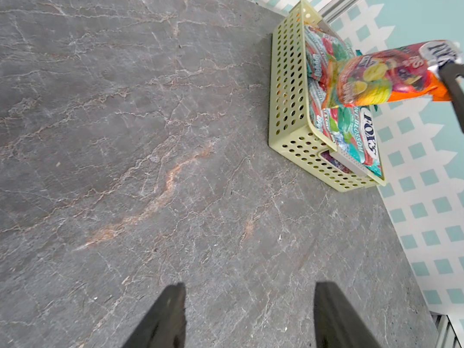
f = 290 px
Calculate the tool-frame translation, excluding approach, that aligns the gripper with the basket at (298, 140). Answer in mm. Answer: 74 mm to the right, 101 mm down
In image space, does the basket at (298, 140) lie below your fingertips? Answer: no
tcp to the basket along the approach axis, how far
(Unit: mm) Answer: roughly 301 mm
